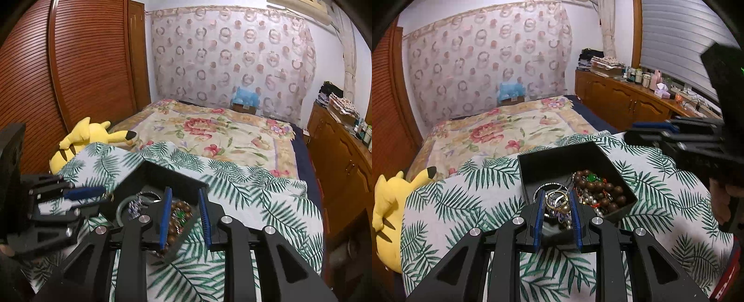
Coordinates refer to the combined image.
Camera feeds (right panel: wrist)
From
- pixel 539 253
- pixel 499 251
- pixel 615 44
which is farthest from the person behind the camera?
pixel 615 44

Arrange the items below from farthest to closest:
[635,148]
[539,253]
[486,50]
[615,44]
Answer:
[615,44] > [486,50] > [635,148] > [539,253]

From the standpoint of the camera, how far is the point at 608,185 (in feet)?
0.610

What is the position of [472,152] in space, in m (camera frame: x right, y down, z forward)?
(-0.515, -0.036, 0.750)

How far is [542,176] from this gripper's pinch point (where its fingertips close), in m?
0.112

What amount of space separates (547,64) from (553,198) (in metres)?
2.004

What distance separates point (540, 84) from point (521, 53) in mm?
542

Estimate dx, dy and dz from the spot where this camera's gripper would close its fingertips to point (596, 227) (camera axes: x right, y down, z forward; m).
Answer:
(0.022, 0.005, -0.057)

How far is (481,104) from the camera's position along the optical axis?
1.661 metres

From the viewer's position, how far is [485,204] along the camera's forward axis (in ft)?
0.669

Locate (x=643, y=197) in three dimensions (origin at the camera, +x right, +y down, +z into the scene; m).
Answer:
(0.154, 0.071, 0.215)

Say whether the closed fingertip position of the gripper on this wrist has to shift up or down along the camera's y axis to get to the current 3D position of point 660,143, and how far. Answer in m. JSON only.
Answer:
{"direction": "up", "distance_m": 0.048}

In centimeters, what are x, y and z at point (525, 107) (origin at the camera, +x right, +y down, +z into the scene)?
(-29.0, -45.9, 120.1)

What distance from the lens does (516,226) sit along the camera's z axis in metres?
0.073

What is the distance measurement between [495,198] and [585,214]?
0.587ft

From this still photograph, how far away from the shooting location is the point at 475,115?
1141 millimetres

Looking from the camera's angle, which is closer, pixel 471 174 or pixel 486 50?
pixel 471 174

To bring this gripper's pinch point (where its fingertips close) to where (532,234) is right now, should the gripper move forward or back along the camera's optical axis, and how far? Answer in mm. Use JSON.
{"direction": "back", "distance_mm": 57}

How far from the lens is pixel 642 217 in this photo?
18.8cm

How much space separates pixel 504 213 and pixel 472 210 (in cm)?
5.9

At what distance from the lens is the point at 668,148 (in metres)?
0.092

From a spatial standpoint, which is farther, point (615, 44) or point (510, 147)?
point (615, 44)

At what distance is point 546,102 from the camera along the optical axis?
1.283 metres

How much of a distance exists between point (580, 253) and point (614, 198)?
0.290ft

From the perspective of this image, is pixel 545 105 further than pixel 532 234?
Yes

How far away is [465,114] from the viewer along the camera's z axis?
1.616 meters
